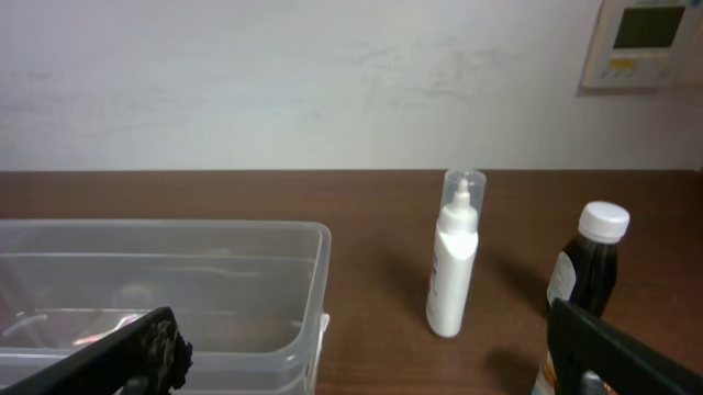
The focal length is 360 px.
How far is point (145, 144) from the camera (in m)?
0.64
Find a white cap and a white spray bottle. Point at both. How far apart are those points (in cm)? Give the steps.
White cap: pixel (604, 221), depth ≈ 26.3 cm
White spray bottle: pixel (457, 223), depth ≈ 25.9 cm
Offset in the image plane ≈ 11.1 cm
Depth offset = 26.3 - 25.9 = 0.4 cm
Straight-line distance = sqrt(offset in the image plane^2 + depth offset^2) = sqrt(11.1^2 + 0.4^2) = 11.1 cm
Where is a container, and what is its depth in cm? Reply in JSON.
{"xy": [91, 272], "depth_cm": 31.7}
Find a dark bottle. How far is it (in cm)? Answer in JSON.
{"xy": [584, 275], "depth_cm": 28.2}
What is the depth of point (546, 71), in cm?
53.9
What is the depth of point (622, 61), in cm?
51.6
